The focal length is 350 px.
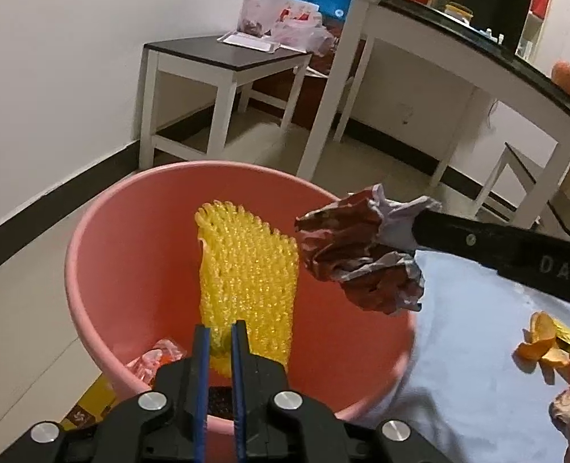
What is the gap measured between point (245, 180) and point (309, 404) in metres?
0.241

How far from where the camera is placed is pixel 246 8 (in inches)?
54.25

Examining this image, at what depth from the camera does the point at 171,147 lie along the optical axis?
3.572 ft

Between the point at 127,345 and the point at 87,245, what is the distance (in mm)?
157

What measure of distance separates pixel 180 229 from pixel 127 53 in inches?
31.86

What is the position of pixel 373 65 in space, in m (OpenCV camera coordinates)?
(0.522, -0.909, 1.745)

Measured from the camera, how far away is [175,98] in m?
1.220

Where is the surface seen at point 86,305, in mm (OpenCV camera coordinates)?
(-113, 43, 175)

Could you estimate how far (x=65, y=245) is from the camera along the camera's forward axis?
782 millimetres

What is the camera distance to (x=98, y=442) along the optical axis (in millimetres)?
56

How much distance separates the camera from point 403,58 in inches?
66.10

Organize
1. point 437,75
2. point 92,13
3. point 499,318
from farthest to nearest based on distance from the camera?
1. point 437,75
2. point 92,13
3. point 499,318

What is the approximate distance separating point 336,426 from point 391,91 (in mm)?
2006

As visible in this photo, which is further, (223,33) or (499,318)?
(223,33)

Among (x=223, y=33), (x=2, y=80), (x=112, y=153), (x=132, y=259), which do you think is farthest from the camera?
(x=223, y=33)

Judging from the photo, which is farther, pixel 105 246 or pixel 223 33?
pixel 223 33

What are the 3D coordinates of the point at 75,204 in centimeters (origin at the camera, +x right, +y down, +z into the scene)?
(-60.3, -8.5, 88.6)

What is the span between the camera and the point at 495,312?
31.1cm

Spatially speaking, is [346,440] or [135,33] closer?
[346,440]

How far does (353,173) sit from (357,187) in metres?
0.134

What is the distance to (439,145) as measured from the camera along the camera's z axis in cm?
186.8

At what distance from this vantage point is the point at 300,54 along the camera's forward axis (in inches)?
54.26

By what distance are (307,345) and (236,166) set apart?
181 mm
